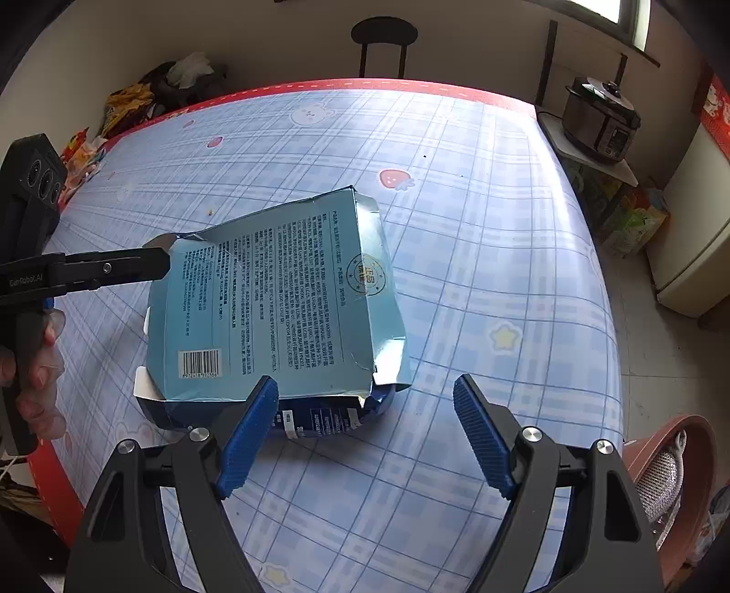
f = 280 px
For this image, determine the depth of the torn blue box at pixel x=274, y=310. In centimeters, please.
It's 13.5 cm away.
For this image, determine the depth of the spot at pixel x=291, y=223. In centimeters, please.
It's 14.8 cm away.
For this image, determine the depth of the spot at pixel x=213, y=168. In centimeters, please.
It's 25.7 cm away.
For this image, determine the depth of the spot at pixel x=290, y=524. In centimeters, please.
It's 11.2 cm away.
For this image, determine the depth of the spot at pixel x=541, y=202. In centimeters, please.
It's 16.7 cm away.
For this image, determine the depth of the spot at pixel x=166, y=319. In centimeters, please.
It's 14.0 cm away.
